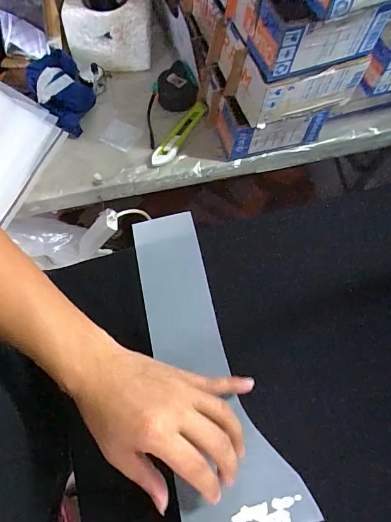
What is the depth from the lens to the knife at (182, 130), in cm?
63.6
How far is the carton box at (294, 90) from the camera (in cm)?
53.4
